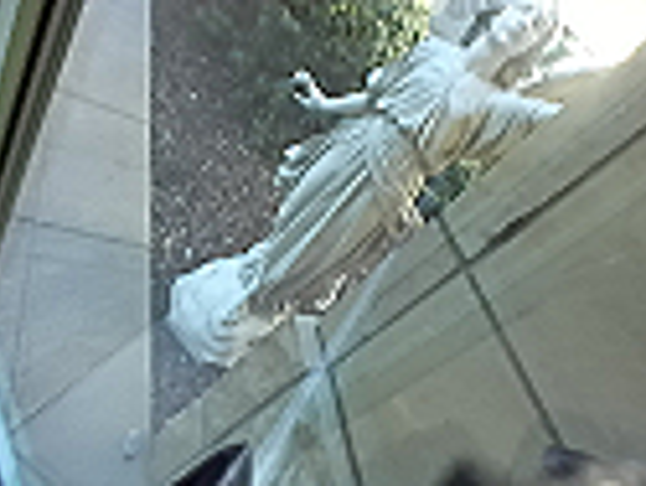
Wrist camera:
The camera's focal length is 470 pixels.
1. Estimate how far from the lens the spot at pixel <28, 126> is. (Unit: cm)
~83.1 centimetres
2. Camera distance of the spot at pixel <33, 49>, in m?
~0.727 metres
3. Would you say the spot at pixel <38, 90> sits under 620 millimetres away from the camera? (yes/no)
no
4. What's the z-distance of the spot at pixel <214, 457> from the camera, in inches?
~5.1 inches
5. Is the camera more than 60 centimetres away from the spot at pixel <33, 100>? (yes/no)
yes
